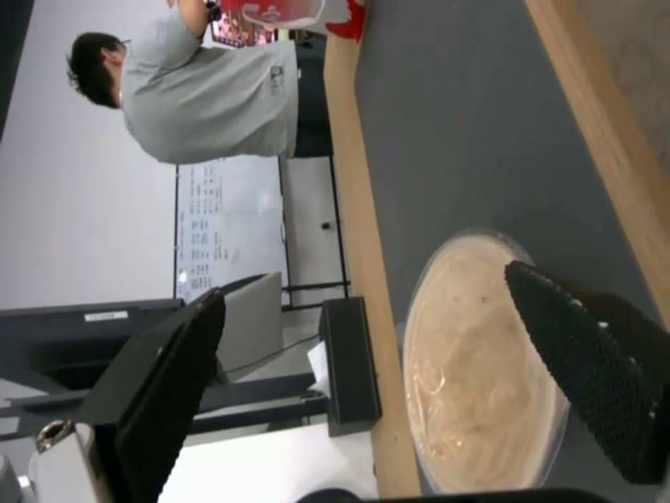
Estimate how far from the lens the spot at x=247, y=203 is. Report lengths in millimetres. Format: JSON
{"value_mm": 3106}
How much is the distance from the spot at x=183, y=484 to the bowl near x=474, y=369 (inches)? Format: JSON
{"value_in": 25.0}
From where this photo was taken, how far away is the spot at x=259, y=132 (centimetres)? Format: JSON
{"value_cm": 130.7}
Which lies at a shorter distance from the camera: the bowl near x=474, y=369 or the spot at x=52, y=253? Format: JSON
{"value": "bowl near x=474, y=369"}
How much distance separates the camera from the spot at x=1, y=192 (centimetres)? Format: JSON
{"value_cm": 273.1}
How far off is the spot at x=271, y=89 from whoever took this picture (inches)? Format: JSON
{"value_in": 48.9}
